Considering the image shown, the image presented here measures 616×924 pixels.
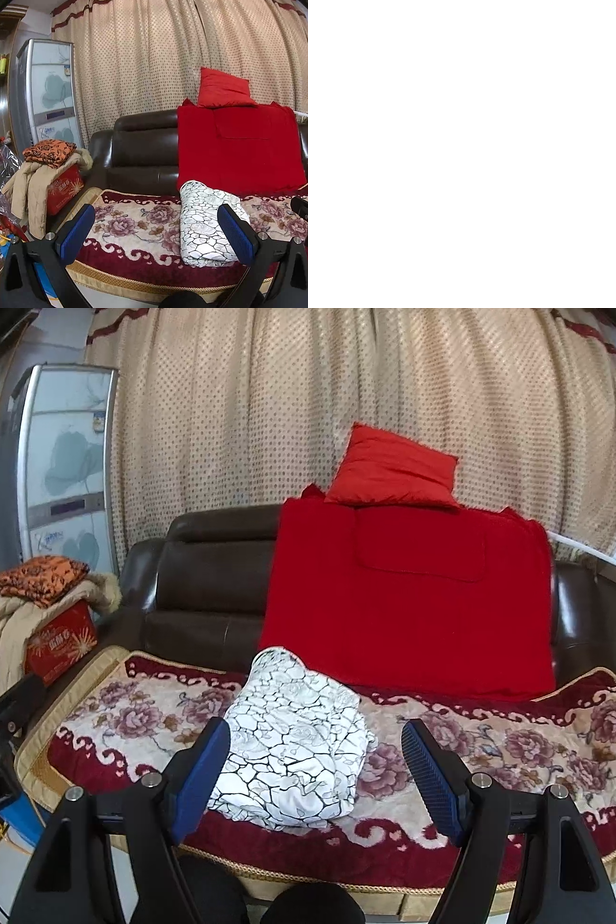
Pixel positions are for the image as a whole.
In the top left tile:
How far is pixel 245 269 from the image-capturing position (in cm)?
26.0

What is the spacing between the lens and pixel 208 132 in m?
0.789

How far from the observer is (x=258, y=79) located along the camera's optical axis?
0.825 metres

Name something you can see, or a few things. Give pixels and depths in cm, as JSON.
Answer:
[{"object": "red box", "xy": [65, 189], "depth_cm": 62.4}, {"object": "orange patterned cloth", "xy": [48, 151], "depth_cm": 55.4}, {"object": "beige coat", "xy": [35, 185], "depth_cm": 45.1}, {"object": "red cushion", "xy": [224, 87], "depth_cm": 82.4}, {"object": "flowered seat cover", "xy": [136, 225], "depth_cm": 54.1}, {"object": "red blanket", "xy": [238, 146], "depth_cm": 72.2}]

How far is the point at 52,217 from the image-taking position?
1.734 ft

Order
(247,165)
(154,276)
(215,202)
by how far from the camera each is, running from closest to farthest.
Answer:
(154,276)
(215,202)
(247,165)

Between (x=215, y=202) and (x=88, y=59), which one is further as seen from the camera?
(x=88, y=59)

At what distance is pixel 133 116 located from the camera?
3.172 feet

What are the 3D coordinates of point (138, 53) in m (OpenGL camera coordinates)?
(-0.122, 0.780, -0.929)

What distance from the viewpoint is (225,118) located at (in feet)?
2.551

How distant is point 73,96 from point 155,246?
123.7 centimetres

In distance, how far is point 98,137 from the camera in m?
1.088

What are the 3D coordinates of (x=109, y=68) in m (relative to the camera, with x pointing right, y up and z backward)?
(-0.359, 0.691, -0.992)

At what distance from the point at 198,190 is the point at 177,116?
0.492 meters

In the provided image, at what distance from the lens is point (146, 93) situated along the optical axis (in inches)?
40.20

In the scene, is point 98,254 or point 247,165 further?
point 247,165

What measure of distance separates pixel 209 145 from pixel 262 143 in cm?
34.0

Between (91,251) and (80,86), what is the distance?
123.1cm
